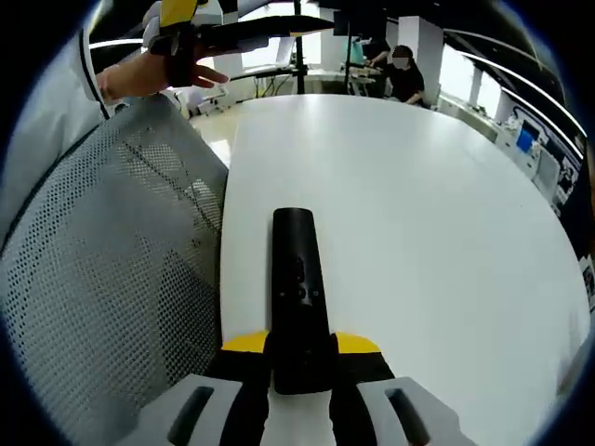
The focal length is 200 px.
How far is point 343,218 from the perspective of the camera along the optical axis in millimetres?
190

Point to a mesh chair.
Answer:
[102, 279]

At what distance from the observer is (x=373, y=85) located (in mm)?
1555

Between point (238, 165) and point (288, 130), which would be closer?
point (238, 165)

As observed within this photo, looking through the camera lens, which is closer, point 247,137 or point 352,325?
point 352,325

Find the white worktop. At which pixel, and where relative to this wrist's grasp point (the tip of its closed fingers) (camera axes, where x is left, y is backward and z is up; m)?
(418, 232), offset (-0.113, -0.050, 0.060)

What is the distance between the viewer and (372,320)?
12.8 cm

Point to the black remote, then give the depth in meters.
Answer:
(297, 279), 0.128 meters

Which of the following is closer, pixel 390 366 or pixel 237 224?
pixel 390 366

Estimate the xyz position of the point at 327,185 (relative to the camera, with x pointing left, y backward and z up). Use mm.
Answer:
(-33, -223, 60)

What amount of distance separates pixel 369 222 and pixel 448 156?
0.32 metres

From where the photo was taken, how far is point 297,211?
0.16m

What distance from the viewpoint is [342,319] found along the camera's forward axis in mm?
130

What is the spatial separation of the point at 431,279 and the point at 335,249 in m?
0.10

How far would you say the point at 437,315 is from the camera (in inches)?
4.87

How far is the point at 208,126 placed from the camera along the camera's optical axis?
225.9cm

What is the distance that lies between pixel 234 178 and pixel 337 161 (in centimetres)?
14.3

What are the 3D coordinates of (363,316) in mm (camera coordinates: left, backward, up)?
(-47, -130, -58)

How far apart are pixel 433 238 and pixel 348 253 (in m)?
0.10

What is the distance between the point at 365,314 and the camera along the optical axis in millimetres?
131
